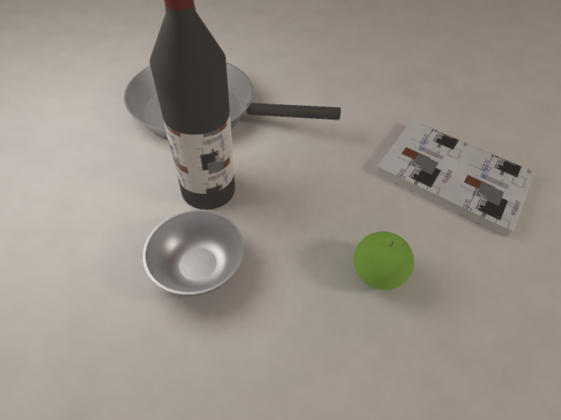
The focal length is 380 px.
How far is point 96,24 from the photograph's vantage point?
0.936 meters

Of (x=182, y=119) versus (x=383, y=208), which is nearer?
(x=182, y=119)

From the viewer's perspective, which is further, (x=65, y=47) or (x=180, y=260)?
(x=65, y=47)

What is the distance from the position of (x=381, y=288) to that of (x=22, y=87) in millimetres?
796

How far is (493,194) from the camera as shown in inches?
24.51

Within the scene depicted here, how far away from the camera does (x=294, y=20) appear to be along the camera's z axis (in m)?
0.998

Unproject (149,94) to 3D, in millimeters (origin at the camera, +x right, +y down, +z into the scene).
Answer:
(-264, -231, 756)

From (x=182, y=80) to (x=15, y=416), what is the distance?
411 millimetres

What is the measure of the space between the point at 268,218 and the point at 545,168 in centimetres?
52.6

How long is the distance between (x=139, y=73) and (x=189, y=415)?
0.617 m

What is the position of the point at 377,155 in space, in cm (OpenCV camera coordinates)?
(17.9, -10.0, 69.4)

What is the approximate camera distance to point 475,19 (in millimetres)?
1055

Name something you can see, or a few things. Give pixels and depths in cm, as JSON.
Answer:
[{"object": "bowl", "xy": [193, 252], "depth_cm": 54.5}, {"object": "book", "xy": [458, 177], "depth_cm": 64.3}, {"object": "bottle", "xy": [194, 106], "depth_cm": 44.2}]

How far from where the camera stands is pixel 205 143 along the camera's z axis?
491 mm

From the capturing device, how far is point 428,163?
26.02 inches

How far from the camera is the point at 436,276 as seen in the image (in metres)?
0.545

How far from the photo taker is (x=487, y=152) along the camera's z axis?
687 millimetres
